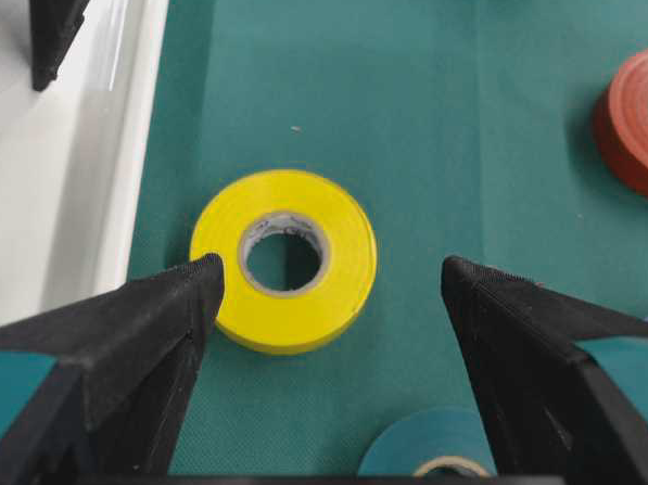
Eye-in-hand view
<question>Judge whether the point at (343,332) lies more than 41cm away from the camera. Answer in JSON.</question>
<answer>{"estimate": false}</answer>
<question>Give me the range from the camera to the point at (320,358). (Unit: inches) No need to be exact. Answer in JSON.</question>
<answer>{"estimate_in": 11}</answer>
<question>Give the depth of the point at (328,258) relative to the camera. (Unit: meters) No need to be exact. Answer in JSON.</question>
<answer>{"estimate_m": 0.27}</answer>
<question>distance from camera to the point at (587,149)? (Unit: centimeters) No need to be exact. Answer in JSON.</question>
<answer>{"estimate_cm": 32}</answer>
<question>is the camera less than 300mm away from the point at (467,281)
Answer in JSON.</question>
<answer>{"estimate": true}</answer>
